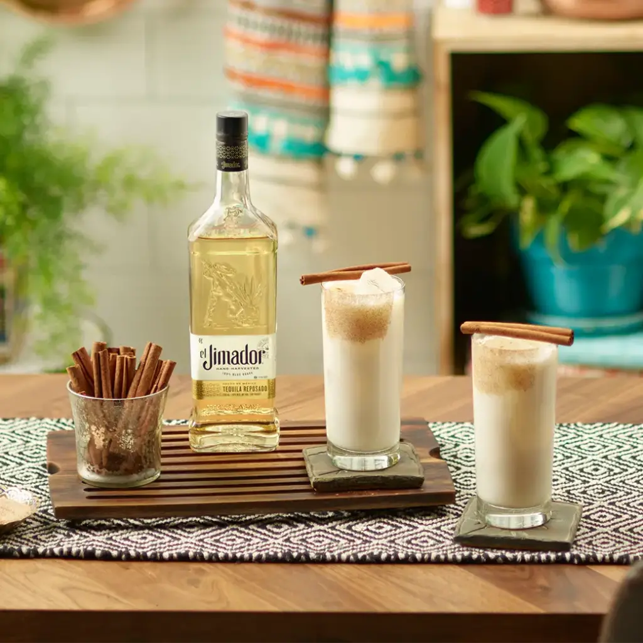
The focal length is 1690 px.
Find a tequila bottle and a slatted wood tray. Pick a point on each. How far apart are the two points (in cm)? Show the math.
Tequila bottle: pixel (234, 309), depth ≈ 149.4 cm
Slatted wood tray: pixel (237, 480), depth ≈ 147.0 cm
Difference in the image plane ≈ 14.9 cm
Depth difference = 149.4 - 147.0 = 2.4 cm
Straight-line distance = sqrt(difference in the image plane^2 + depth difference^2) = sqrt(14.9^2 + 2.4^2) = 15.1 cm
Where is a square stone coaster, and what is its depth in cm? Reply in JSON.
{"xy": [521, 537], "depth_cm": 136.5}
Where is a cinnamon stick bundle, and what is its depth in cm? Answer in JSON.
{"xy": [126, 413], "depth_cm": 143.3}
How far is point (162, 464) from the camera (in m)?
1.508
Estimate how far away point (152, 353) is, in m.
1.465
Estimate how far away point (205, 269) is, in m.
1.496
